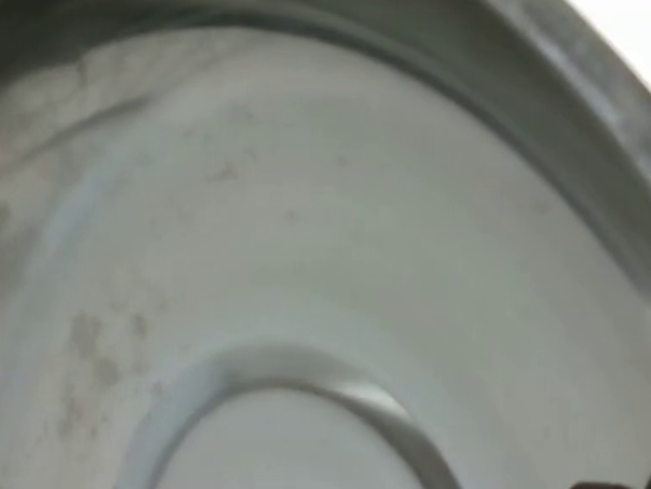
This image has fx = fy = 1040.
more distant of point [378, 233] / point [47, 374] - point [47, 374]
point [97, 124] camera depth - 197 mm
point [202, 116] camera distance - 186 mm
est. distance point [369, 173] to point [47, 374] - 89 mm
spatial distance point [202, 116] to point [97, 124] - 24 mm
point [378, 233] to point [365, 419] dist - 32 mm
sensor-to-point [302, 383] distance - 183 mm
